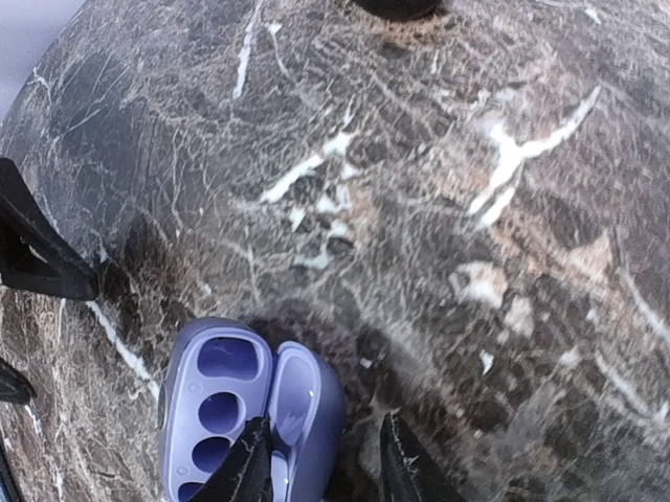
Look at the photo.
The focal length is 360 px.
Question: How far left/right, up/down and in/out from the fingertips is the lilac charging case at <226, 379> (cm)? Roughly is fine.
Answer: left 3, then up 2, then forward 0

